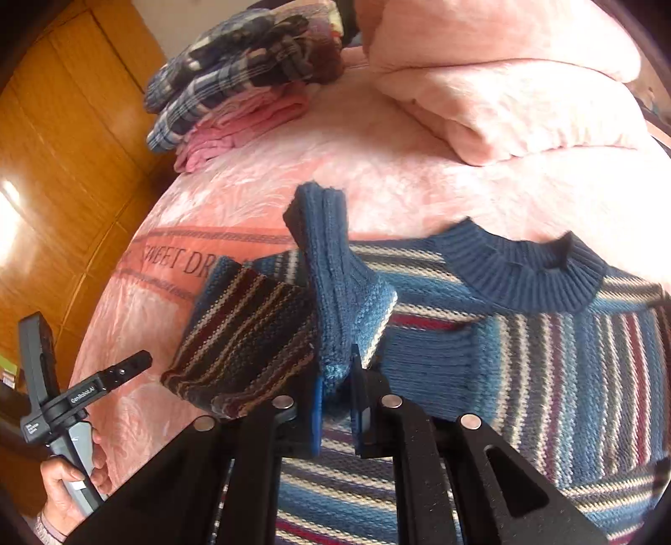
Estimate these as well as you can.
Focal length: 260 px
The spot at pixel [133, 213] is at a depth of 1.27 m.
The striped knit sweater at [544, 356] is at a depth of 0.15 m.
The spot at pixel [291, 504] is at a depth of 0.15 m.
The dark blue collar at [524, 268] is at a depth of 0.19 m.
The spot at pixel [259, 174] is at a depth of 0.44 m.
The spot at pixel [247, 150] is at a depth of 0.54 m.
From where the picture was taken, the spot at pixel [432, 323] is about 0.20 m away.
